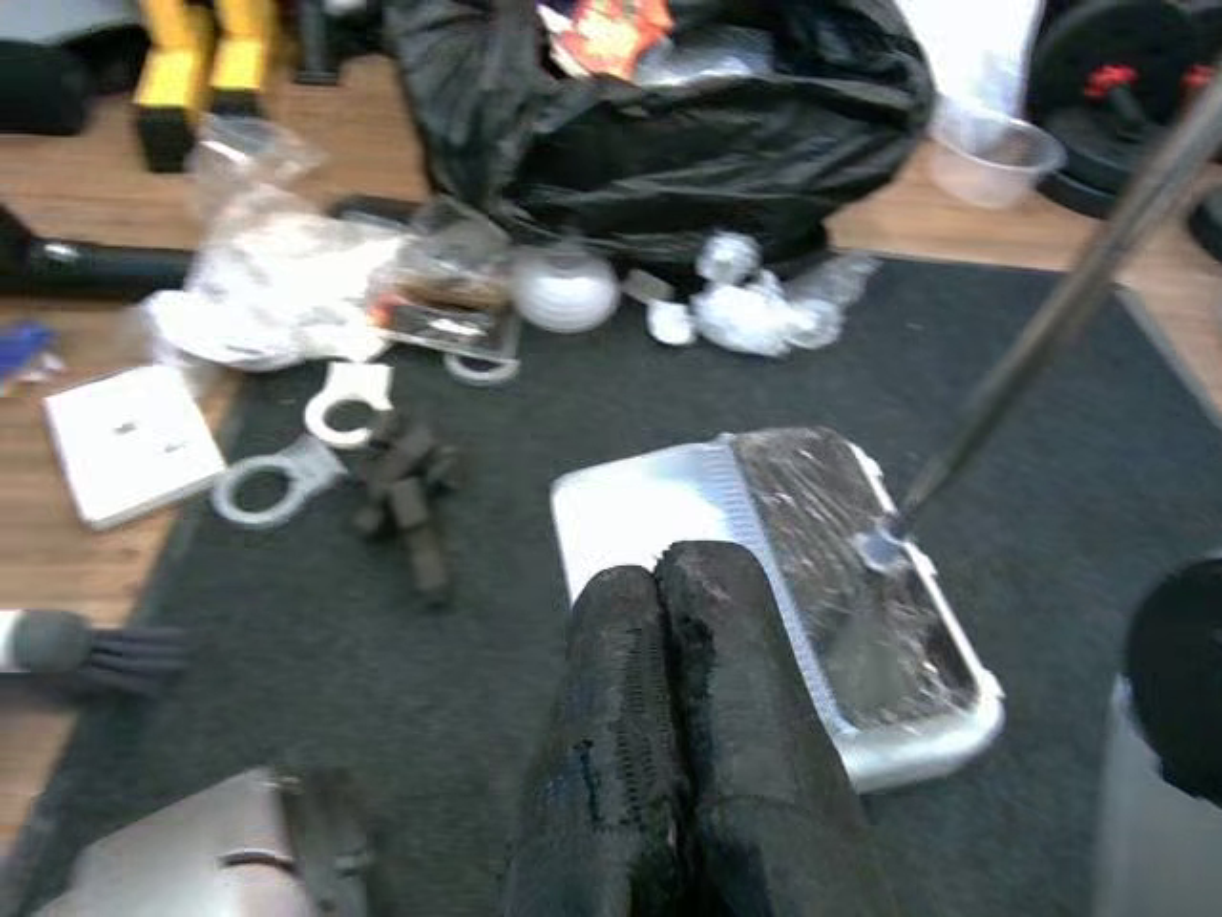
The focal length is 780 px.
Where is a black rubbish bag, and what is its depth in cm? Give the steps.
Location: (646, 170)
Edge pixels: (422, 137), (919, 137)
Size in the image = 919 - 422 = 497 px
Actual size: about 44.0 cm
Distance from the camera = focal length * actual size / size in the image = 780 * 44.0 / 497 = 69.1 cm
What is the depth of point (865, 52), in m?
0.738
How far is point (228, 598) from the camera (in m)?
0.511
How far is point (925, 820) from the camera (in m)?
0.486
